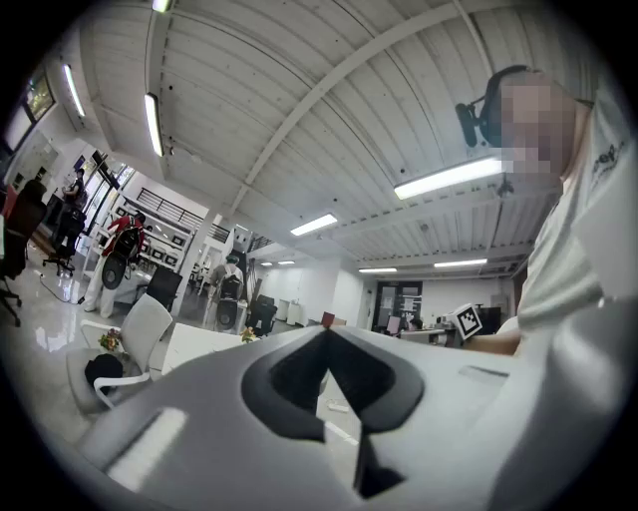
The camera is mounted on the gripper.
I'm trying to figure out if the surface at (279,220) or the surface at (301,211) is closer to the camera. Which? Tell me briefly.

The surface at (301,211), by the look of it.

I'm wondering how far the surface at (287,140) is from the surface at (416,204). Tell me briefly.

Close to 2.05 metres.

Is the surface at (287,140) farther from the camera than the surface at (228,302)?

no

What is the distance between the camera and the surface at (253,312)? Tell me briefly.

The depth is 2.72 metres.

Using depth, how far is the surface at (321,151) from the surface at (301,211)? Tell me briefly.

It comes to 1.49 metres.

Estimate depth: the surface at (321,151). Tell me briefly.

The surface at (321,151) sits about 1.66 metres away.

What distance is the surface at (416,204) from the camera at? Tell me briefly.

Roughly 2.05 metres.

